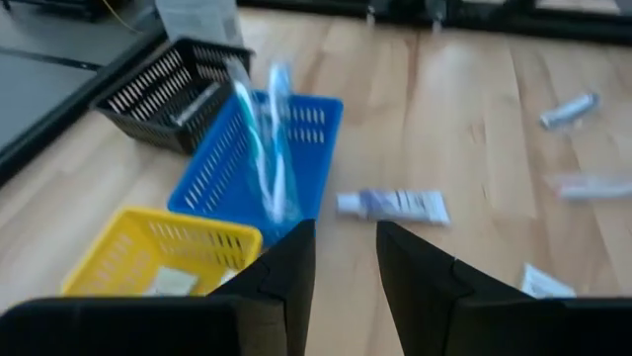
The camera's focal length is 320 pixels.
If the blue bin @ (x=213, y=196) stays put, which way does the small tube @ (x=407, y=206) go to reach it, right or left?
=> left
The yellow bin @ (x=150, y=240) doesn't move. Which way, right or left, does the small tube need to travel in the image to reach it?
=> left
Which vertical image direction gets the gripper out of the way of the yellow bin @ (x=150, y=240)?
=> up
